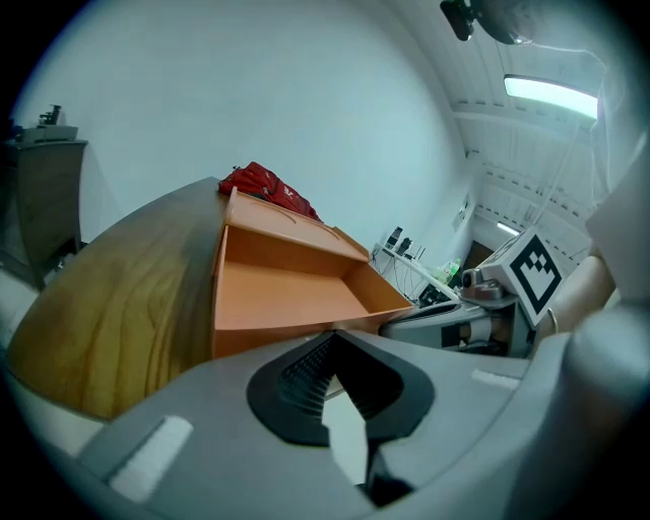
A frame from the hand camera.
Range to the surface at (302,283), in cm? Around 22 cm
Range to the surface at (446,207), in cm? Around 192 cm
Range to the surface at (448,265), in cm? Around 125 cm
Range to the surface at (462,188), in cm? Around 175 cm
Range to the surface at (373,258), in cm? Around 169 cm
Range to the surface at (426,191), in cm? Around 156 cm
